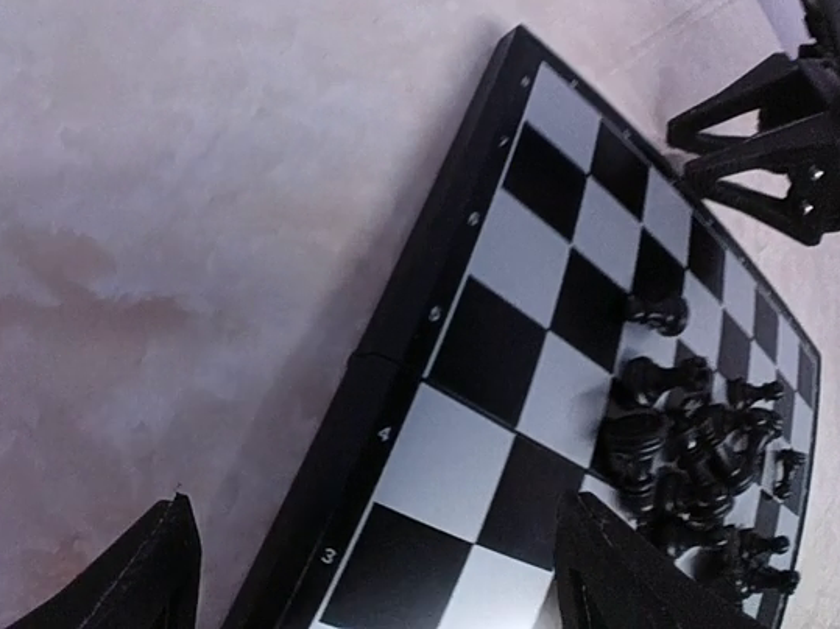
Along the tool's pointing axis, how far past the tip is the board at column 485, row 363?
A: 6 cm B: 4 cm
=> A
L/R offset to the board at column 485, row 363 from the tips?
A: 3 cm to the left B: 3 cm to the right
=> B
